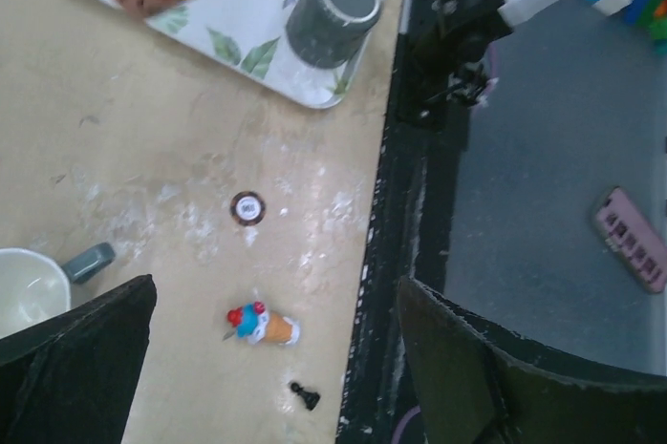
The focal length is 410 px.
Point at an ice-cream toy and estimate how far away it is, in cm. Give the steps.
Position in the image: (259, 324)
Edge pixels: (229, 321), (297, 323)
Apparent size = sqrt((297 - 229)**2 + (323 - 321)**2) = 68 px
Physical size ~ 7.3 cm
Distance = focal length * physical size / apparent size = 410 * 7.3 / 68 = 44.0 cm
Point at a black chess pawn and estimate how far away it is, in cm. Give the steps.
Position in the image: (310, 396)
Edge pixels: (294, 382), (316, 404)
Apparent size = sqrt((316 - 294)**2 + (404 - 382)**2) = 31 px
Physical size ~ 3.2 cm
Distance = focal length * physical size / apparent size = 410 * 3.2 / 31 = 42.3 cm
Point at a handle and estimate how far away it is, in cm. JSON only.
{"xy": [81, 267], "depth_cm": 31.5}
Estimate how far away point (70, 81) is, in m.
0.429
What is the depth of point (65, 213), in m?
0.409
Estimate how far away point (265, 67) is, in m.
0.490
